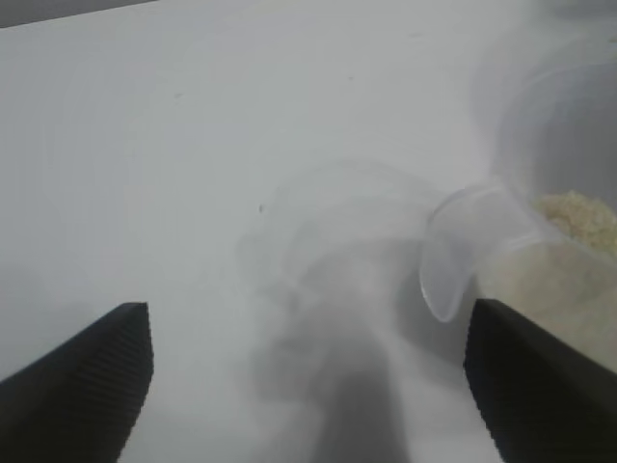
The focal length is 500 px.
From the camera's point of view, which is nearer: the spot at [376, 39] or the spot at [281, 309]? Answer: The spot at [281, 309].
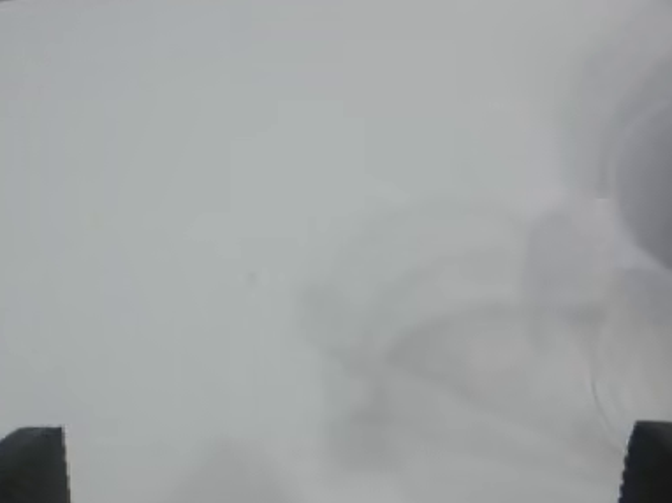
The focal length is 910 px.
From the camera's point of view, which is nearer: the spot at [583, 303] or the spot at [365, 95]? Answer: The spot at [583, 303].
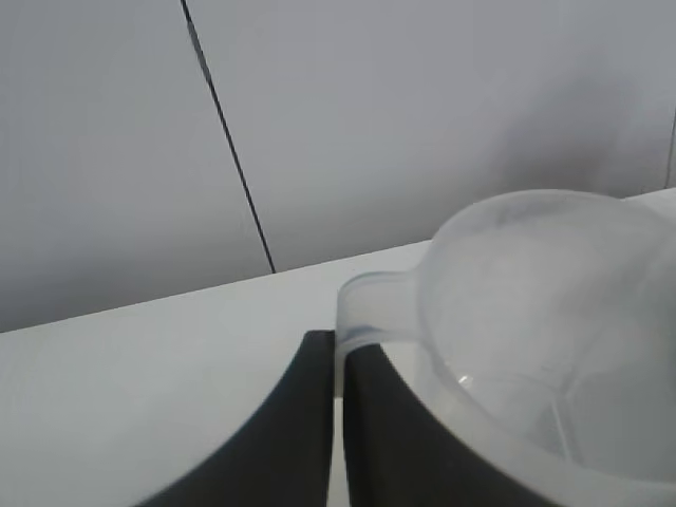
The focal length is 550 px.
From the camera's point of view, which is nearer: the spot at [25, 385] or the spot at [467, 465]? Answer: The spot at [467, 465].
